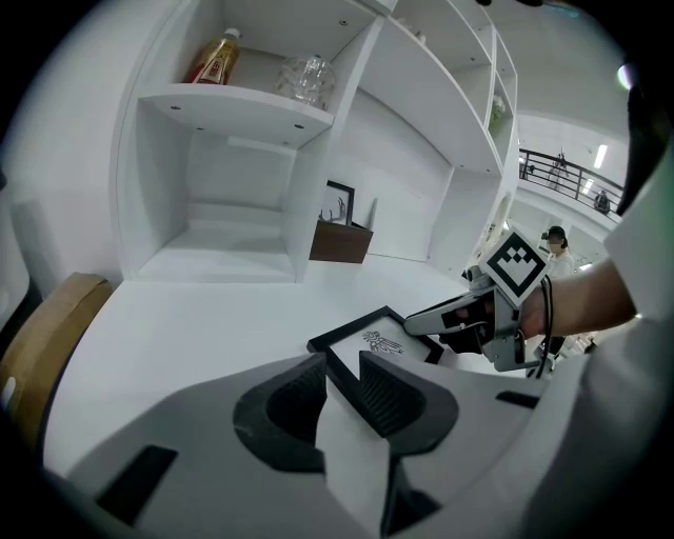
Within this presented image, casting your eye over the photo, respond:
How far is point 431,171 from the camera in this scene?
56.0cm

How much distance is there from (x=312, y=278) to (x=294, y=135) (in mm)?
270

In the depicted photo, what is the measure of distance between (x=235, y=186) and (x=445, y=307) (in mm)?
494

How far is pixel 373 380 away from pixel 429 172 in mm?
770

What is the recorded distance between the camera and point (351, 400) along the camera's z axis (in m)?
0.115

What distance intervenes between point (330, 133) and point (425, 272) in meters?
0.579

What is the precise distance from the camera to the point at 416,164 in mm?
519

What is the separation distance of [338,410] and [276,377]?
0.082 metres

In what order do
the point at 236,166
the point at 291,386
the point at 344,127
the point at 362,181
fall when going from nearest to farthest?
the point at 291,386 < the point at 236,166 < the point at 344,127 < the point at 362,181

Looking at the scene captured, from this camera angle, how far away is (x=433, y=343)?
19.7 cm

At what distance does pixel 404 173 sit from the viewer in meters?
0.517

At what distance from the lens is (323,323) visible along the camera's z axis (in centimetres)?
20.2

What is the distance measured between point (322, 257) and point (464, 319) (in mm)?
306

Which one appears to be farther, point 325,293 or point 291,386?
point 325,293

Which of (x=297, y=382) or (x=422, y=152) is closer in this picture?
(x=297, y=382)

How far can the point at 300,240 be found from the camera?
24.9 cm

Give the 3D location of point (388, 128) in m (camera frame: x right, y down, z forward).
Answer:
(0.159, -0.472, 0.409)

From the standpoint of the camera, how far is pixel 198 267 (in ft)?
0.668

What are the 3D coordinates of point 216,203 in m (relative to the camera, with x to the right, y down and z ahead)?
(-0.312, -0.172, 0.326)

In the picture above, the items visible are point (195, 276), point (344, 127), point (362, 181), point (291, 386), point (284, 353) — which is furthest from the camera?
point (362, 181)

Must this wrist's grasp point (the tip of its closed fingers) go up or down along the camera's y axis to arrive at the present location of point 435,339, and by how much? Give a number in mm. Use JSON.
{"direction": "down", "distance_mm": 57}

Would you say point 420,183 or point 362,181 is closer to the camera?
point 362,181

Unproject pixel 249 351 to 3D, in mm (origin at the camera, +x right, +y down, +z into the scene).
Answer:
(-89, 79, 135)

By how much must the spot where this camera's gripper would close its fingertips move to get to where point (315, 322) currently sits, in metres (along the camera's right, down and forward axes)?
(-0.039, 0.013, 0.089)

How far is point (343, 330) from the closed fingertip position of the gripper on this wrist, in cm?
7.7

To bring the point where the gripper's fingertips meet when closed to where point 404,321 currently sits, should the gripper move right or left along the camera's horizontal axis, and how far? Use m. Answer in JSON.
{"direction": "right", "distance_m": 0.086}

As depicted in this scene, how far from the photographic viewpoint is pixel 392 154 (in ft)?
1.518
